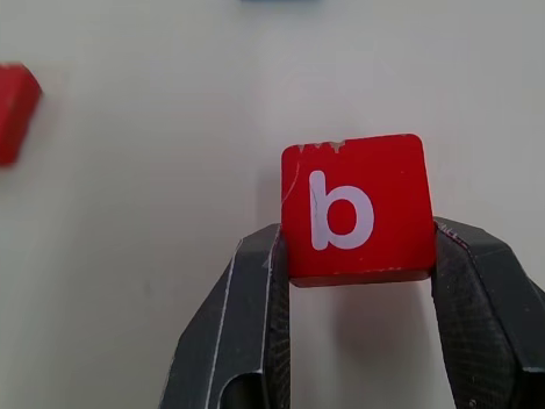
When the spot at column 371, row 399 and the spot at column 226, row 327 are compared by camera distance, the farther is the spot at column 371, row 399.
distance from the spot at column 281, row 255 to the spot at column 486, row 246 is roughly 1.5 inches
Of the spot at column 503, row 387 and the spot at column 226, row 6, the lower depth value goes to the spot at column 503, row 387.
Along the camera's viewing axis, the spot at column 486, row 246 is 3.0 inches out.
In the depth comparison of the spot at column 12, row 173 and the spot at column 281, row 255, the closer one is the spot at column 281, row 255.
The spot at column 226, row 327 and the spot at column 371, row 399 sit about 1.9 inches from each other.
